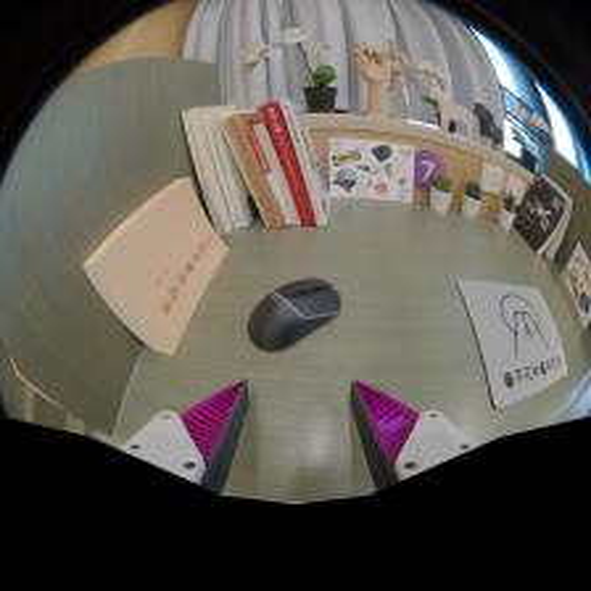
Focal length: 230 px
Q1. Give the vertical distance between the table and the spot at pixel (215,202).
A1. Around 2.8 in

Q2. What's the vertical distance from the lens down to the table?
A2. Around 8.4 in

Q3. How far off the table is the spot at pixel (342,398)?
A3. Around 0.0 in

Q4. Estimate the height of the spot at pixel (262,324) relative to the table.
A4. Around 0.9 in

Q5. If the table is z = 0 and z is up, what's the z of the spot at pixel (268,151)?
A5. Around 5.8 in

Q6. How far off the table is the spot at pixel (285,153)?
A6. Around 5.6 in

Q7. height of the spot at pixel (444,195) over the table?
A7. Around 1.9 in

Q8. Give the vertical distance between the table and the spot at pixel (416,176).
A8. Around 2.6 in

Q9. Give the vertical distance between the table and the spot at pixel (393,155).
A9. Around 4.4 in

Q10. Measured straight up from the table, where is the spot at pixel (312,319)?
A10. Around 0.8 in

